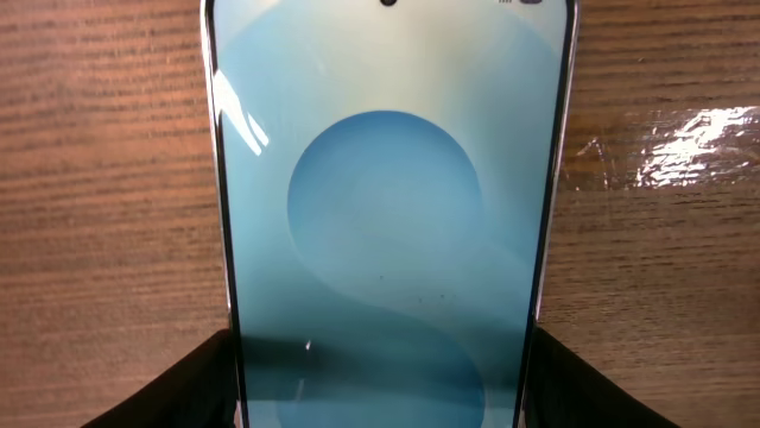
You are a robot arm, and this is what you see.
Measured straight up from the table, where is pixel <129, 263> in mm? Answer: about 0mm
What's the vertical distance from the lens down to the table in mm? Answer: about 88mm
